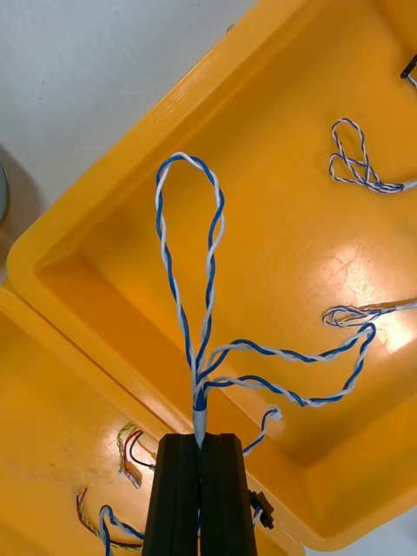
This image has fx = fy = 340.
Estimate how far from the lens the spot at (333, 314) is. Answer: 11.2 in
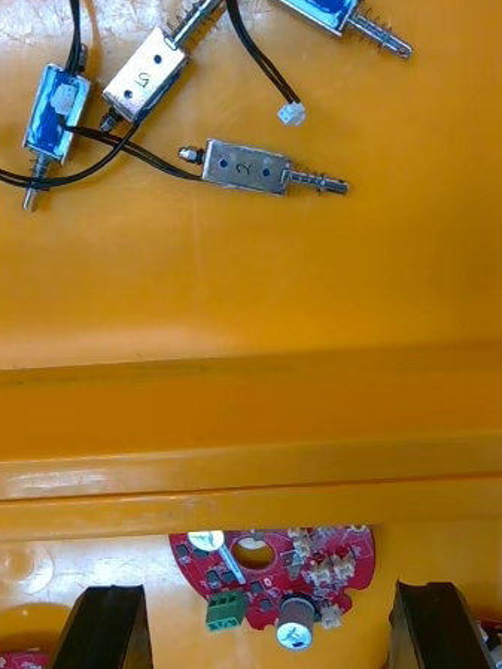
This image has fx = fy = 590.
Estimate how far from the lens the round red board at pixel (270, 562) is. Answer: 10.4 in
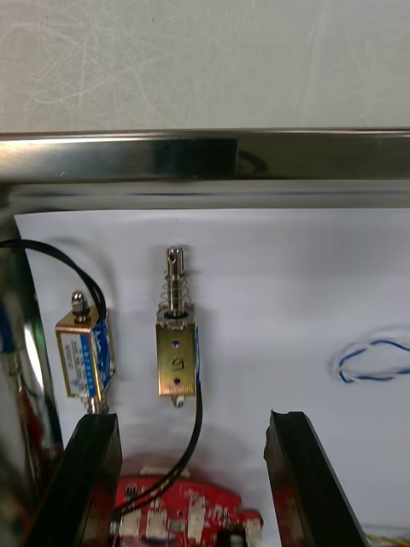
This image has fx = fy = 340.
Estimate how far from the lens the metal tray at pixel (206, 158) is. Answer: 3.2 in
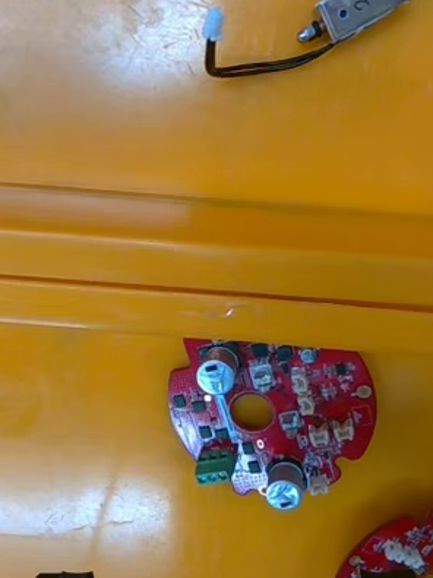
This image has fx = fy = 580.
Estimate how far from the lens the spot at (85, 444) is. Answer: 10.6 in
